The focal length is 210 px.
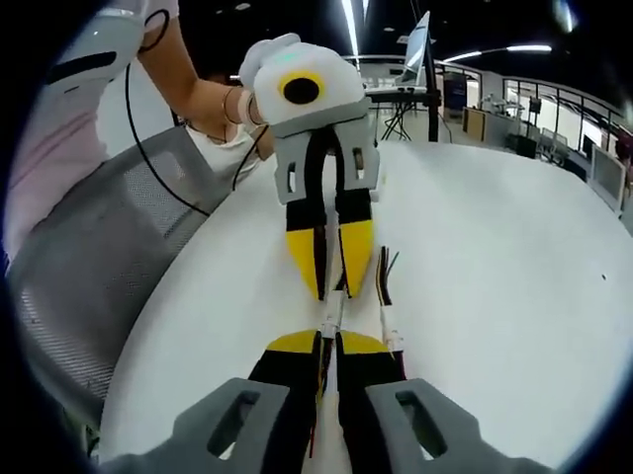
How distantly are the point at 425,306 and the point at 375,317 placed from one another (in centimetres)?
4.0

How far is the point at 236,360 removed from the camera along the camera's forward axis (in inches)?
4.82

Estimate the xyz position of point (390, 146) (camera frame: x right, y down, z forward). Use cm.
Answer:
(16.7, -23.5, 46.8)

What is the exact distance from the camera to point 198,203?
296 millimetres

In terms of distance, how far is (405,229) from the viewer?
211 millimetres

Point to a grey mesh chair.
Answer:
[89, 267]

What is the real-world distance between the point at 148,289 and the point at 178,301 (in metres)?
0.067

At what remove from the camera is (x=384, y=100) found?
0.455 metres

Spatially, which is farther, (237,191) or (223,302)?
(237,191)

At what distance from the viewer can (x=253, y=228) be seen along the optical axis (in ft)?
0.822

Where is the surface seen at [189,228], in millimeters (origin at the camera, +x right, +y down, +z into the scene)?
(-205, -18, 271)

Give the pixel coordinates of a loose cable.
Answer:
(389,331)

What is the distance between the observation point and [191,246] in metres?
0.241

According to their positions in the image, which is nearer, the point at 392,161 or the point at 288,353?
the point at 288,353

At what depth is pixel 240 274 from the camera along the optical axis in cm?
19.2

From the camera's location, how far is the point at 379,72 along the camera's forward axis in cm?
438.7

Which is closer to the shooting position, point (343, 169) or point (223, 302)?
point (343, 169)

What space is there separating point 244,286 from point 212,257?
0.073 meters

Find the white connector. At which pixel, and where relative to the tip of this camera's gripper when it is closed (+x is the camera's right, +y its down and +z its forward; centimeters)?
[332, 314], offset (-0.5, -0.5, 0.6)

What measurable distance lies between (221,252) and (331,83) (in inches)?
8.11
